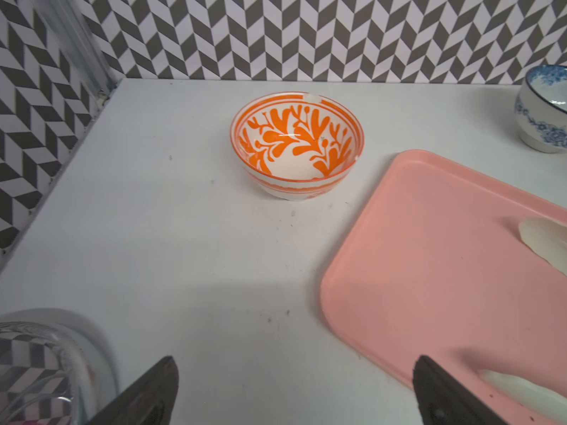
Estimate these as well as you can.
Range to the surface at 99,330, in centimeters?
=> Around 17.1 cm.
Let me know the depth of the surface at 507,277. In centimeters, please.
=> Approximately 20.3 cm.
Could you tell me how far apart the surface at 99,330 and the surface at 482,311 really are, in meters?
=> Just about 0.294 m.
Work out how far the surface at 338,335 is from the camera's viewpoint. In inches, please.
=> It's about 6.9 in away.
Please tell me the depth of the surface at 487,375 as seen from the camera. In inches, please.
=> Maybe 6.1 in.
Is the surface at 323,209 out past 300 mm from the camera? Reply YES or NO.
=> NO
